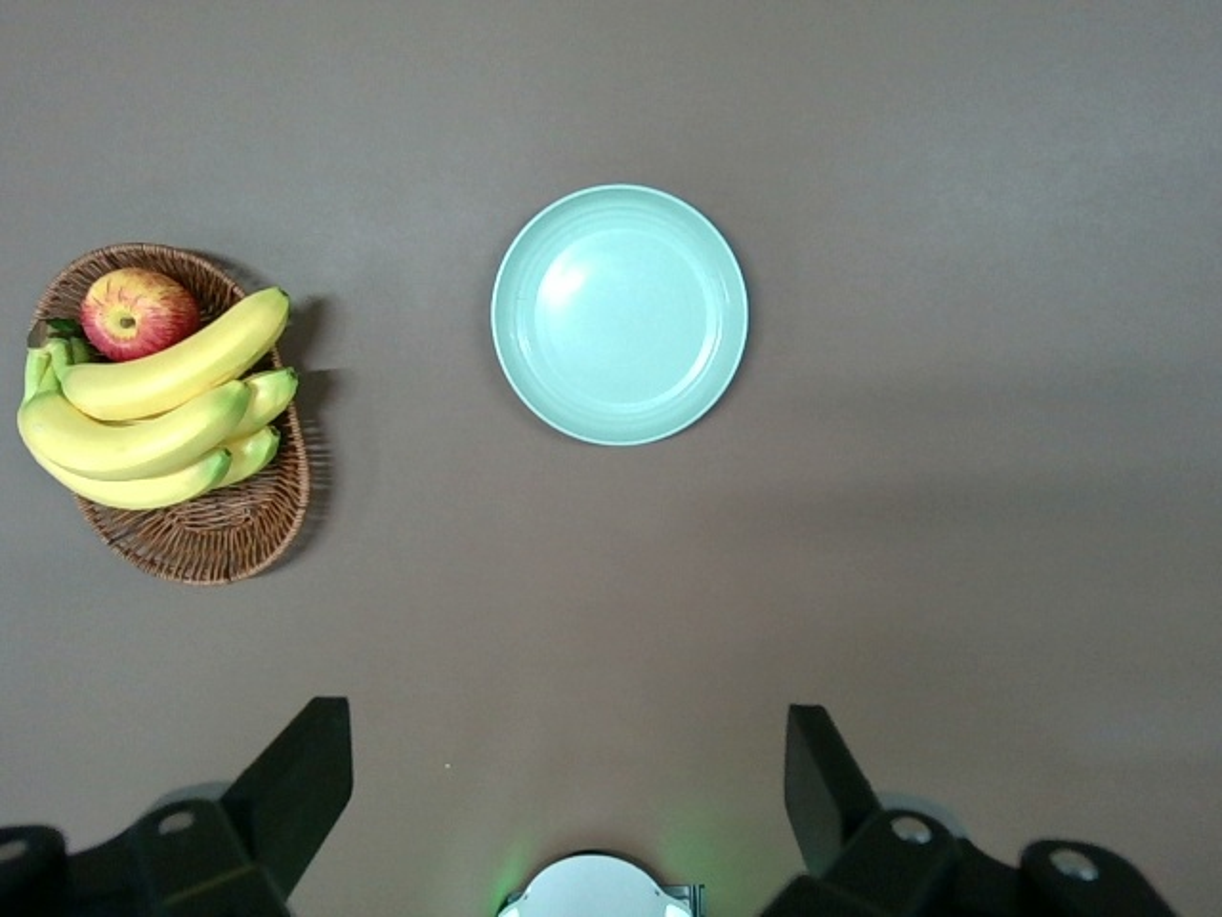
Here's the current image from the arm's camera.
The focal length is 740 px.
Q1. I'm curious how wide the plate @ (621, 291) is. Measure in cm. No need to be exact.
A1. 20

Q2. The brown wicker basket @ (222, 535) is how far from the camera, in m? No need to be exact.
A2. 0.64

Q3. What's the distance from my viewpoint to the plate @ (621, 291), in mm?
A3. 587

